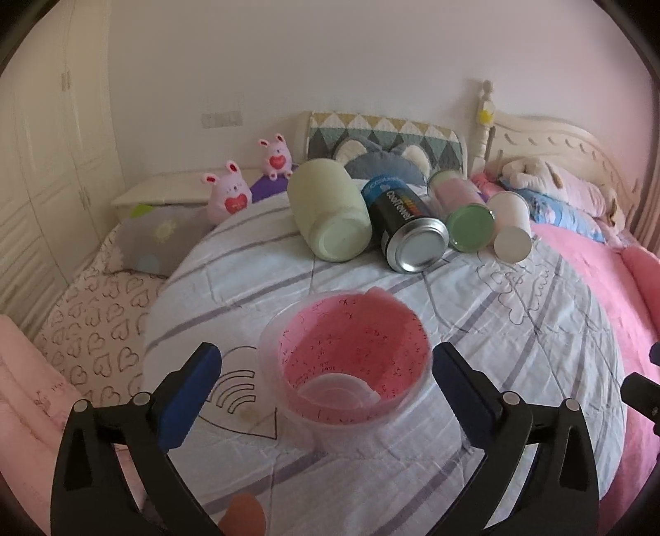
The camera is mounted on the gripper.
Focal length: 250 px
From where the camera sits, does the spot at (314, 78) lie nearer than the spot at (498, 356)? Reply YES or NO. NO
Compute the depth of the spot at (279, 377) in camera coordinates. Measure in cm. Digits only. 8.6
depth of the spot at (397, 461)
Measure in cm. Digits only. 10.7
Please determine how far apart the spot at (258, 219) and the spot at (429, 149) are. Measure in cm. Digits only. 90.5
Can you tell how far the spot at (429, 149) is from the camera in cm? Digits only. 90.3
